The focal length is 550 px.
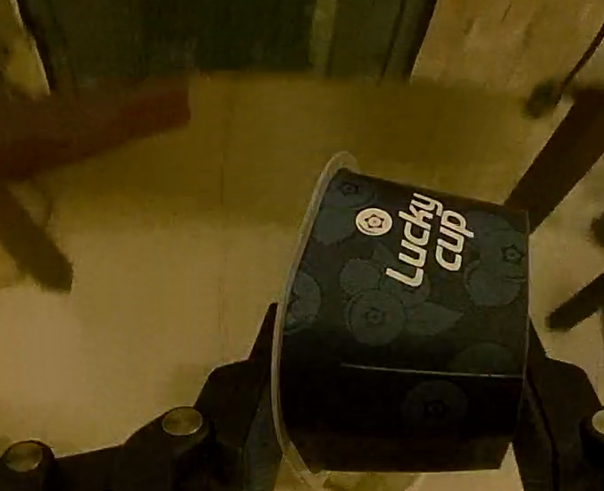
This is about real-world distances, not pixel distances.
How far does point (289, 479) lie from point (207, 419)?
0.675 m

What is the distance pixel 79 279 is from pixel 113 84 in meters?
0.512

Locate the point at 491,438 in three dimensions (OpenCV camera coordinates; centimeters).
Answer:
(3.3, 3.7, 9.3)

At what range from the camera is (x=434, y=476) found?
711 mm

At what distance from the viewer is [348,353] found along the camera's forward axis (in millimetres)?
93

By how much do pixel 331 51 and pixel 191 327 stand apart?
0.529 metres

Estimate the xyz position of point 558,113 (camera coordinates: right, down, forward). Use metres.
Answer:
(0.505, -0.257, 0.982)

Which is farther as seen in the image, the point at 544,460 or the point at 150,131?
the point at 150,131

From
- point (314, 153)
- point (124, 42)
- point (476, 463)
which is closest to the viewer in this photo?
point (476, 463)

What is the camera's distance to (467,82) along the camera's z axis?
371mm

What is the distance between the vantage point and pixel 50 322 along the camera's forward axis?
0.757 meters

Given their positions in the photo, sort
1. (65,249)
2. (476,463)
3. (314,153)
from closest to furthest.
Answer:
(476,463), (65,249), (314,153)

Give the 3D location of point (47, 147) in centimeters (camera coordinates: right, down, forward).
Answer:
(-40.7, -14.0, 79.6)

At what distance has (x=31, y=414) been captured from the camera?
0.701 m

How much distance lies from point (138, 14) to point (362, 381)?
27.7 cm

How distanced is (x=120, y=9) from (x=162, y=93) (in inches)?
21.67

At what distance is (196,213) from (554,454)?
2.621ft

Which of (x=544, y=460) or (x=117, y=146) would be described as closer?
(x=544, y=460)

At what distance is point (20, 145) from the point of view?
0.760m

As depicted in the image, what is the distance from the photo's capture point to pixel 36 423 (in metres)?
0.697

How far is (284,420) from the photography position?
0.098 metres

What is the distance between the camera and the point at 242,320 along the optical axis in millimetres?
781

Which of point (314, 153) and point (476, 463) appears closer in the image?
point (476, 463)
